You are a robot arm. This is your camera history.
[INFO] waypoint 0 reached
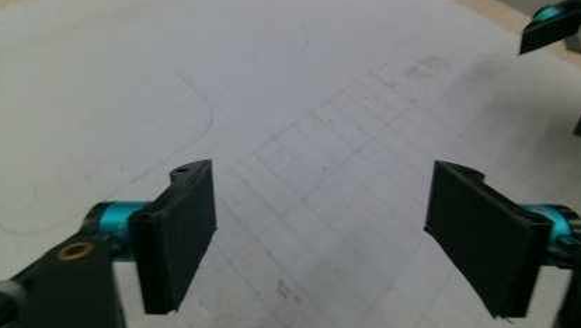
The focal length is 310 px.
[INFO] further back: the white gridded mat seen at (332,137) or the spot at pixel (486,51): The spot at pixel (486,51)
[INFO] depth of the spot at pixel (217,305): 15.9 centimetres
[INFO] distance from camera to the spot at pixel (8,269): 15.7 centimetres
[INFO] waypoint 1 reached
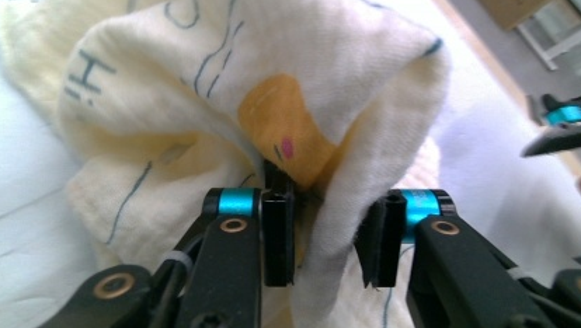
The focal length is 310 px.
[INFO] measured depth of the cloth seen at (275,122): 8.5 centimetres
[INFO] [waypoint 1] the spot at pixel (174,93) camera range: 9.5 centimetres
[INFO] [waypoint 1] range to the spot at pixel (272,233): 8.0 centimetres
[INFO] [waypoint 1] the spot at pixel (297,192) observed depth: 8.9 centimetres
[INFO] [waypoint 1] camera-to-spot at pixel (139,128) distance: 9.5 centimetres
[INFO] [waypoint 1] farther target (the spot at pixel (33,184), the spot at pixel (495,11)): The spot at pixel (495,11)
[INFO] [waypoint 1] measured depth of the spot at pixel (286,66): 8.1 centimetres
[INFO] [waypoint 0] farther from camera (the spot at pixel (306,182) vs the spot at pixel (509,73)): The spot at pixel (509,73)
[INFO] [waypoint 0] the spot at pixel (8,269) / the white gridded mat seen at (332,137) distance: 20.5 centimetres
